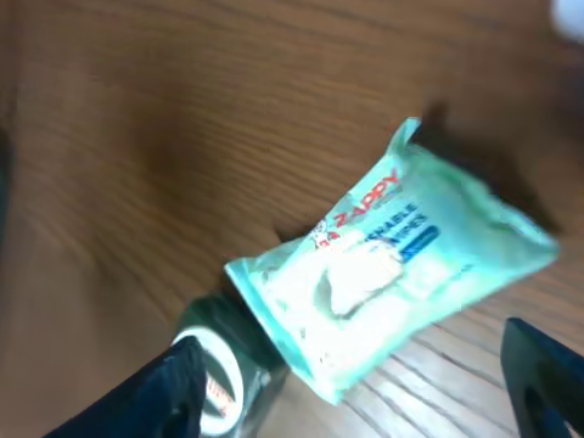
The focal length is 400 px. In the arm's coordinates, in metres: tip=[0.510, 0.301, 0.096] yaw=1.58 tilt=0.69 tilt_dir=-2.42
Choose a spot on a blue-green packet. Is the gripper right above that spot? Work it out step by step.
Blue-green packet: at (419, 245)
Going straight down, the gripper lands at: (420, 320)
Offset right in the image ≈ 0.001 m
Offset up in the image ≈ 0.028 m
Image right, in the arm's axes = (cos(yaw), sin(yaw)) = (cos(1.58), sin(1.58)) = (-0.009, 1.000)
Image up, in the arm's axes = (-sin(yaw), cos(yaw)) = (-1.000, -0.009)
Move = offset right * image right + offset up * image up = 0.001 * (-0.009, 1.000) + 0.028 * (-1.000, -0.009) = (-0.028, 0.001) m
Target = tip + move = (0.510, 0.301) + (-0.028, 0.001) = (0.482, 0.302) m
Distance to move = sqrt((-0.028)^2 + 0.001^2) = 0.028 m
Lined up (within 0.02 m)? 0.028 >= 0.02, so no
